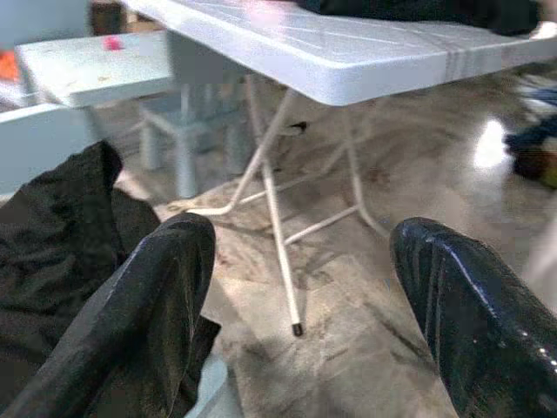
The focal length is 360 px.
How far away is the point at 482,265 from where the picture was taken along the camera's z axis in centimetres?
6.8

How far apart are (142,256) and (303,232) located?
3.262ft

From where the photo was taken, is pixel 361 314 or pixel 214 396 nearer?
pixel 214 396

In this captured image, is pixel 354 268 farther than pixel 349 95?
Yes

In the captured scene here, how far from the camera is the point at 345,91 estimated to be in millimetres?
355

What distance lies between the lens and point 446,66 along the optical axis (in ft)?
1.39

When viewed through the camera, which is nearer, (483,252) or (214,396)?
(483,252)

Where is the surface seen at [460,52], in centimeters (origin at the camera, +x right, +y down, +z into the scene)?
(22.1, -19.2, 43.7)

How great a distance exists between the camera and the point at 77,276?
0.30 meters

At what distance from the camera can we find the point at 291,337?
93.4 cm

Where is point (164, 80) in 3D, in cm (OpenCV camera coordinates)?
(-34.8, -38.0, 105.8)

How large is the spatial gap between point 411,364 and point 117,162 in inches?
32.98

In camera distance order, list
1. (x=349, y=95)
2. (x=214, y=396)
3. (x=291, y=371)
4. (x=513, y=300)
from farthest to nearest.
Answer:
(x=291, y=371)
(x=214, y=396)
(x=349, y=95)
(x=513, y=300)

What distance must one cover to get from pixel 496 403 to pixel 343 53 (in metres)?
0.38

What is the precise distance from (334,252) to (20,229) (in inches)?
37.51

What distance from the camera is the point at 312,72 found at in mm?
369

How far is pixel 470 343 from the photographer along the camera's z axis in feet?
0.22

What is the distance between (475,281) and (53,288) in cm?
31.4

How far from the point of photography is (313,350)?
91.2cm

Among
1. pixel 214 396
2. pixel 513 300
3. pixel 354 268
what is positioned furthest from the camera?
pixel 354 268

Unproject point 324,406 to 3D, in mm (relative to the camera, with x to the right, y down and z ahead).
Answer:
(99, 458, 817)

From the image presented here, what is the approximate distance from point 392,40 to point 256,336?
0.76m

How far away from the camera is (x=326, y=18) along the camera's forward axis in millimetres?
543
